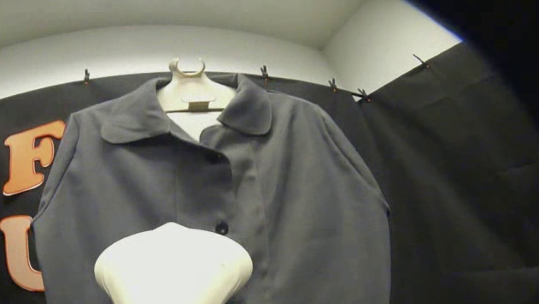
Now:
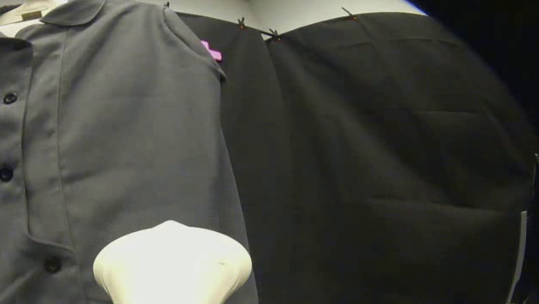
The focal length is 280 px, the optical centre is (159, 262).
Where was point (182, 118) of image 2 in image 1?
[365, 258]
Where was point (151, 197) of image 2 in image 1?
out of view
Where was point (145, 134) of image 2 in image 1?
[339, 272]
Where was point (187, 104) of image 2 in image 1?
[368, 244]
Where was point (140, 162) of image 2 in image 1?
[335, 297]
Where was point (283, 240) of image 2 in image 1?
out of view
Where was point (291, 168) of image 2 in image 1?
[398, 242]
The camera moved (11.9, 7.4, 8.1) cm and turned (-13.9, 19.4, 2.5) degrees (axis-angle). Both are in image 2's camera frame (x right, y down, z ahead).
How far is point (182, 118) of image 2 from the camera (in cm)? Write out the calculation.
Same point in image 1: (365, 258)
Lens distortion: too large to triangulate
Depth by eye ≈ 23.8 cm
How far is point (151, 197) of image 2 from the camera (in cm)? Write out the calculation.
Same point in image 1: out of view, so can't triangulate
Depth by eye ≈ 25.3 cm
